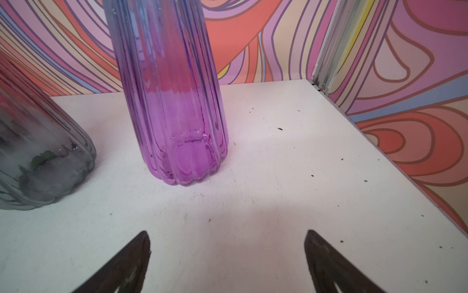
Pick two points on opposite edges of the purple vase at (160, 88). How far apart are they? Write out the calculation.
True span: about 7.8 cm
Endpoints: (125, 97), (216, 76)
Span in the image = sqrt((216 - 125)^2 + (97 - 76)^2) = 93 px
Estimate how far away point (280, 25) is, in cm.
34.7
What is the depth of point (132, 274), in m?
0.078
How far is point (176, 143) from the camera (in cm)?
15.9
